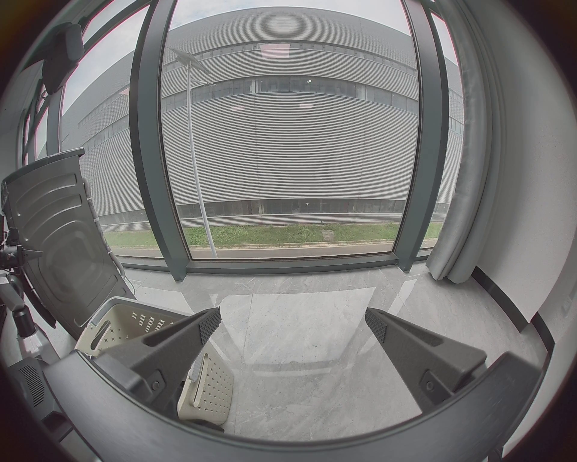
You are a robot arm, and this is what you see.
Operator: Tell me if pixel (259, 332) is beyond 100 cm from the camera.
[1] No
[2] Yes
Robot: 1
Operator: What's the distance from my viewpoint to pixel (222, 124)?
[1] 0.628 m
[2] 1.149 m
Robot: 1
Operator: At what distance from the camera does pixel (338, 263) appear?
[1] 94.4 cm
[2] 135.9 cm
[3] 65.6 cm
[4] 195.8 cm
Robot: 1
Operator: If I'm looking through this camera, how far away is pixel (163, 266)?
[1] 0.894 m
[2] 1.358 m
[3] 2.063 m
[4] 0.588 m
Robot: 1
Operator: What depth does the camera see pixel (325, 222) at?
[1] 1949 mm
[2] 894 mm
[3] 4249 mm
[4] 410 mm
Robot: 2
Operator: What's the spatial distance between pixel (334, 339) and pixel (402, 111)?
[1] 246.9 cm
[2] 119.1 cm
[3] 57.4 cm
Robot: 2
